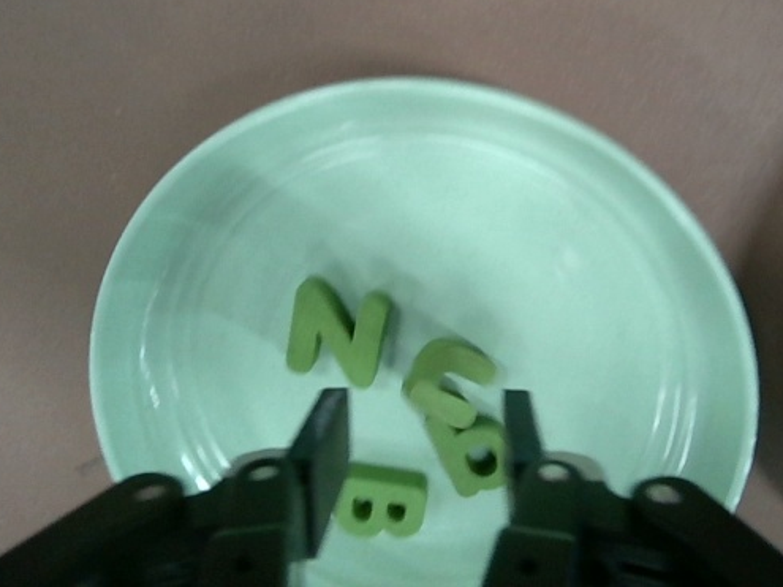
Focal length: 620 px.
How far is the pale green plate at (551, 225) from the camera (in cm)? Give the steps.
True span: about 18.8 cm
Edge pixels: (92, 333), (748, 333)
Apparent span = 748 - 92 = 656 px
Distance = focal length * true span / apparent span = 620 * 18.8 / 656 = 17.8 cm
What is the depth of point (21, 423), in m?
0.22
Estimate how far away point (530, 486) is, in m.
0.11
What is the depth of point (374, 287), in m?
0.20
